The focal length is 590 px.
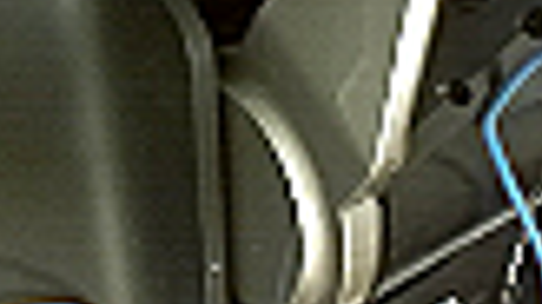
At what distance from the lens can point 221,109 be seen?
230 millimetres

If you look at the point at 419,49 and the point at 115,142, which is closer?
the point at 419,49

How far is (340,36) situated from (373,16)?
0.014 metres

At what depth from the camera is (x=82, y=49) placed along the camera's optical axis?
0.227 metres

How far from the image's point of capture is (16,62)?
21.5cm

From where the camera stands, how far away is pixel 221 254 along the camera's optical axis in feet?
0.822

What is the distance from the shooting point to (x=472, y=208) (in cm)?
26.7

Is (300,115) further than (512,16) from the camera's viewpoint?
Yes

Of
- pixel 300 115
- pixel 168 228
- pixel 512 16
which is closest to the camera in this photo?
pixel 512 16

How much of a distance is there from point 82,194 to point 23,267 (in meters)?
0.036

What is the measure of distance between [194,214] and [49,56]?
84 millimetres

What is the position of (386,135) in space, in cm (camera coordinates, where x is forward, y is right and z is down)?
(18.9, 3.6, -0.5)

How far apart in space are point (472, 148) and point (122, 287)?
6.34 inches

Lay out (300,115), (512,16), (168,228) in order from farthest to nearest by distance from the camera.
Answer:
(168,228), (300,115), (512,16)

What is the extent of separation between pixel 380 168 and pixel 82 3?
128 millimetres

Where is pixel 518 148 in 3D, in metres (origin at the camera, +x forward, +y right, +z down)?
(0.271, 0.111, -0.002)

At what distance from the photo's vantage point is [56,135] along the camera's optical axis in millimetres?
230

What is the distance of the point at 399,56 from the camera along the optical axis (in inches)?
6.95

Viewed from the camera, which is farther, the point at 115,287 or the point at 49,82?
the point at 115,287

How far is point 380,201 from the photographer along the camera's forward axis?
8.83 inches

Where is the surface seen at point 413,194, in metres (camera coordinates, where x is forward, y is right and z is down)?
(0.234, 0.055, 0.016)

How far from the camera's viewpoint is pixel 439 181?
0.794 feet

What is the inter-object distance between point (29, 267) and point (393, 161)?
5.85 inches
